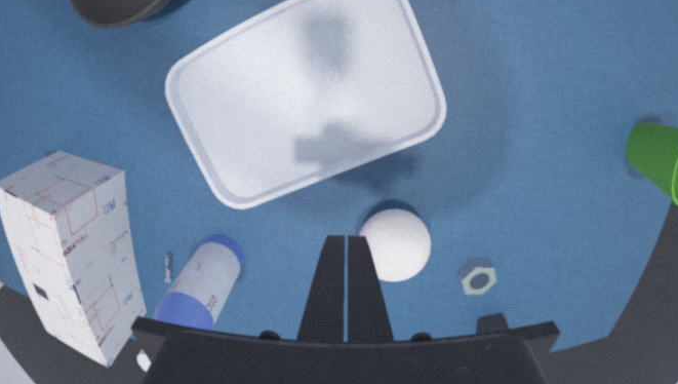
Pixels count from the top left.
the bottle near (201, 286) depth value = 22.0 centimeters
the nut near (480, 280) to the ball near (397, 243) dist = 12.9 centimeters
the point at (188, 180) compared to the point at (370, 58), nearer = the point at (370, 58)
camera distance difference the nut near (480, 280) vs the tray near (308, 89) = 5.9 centimeters
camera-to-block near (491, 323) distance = 29.9 centimeters
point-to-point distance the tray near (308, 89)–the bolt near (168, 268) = 23.3 centimeters
